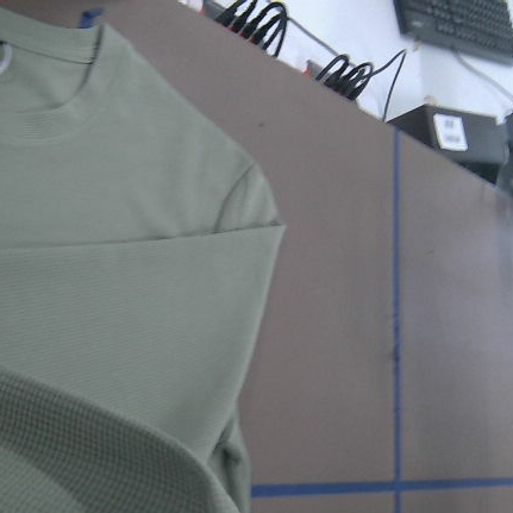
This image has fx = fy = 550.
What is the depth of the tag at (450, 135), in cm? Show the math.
Actual size ≈ 5.4 cm
Edge pixels: (446, 116), (454, 151)
Apparent size = √((454 - 446)² + (151 - 116)²) = 36 px
Distance = focal length × actual size / apparent size = 550 × 5.4 / 36 = 82.5 cm
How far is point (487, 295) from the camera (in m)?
0.743
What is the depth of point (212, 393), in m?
0.415
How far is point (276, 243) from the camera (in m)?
0.496
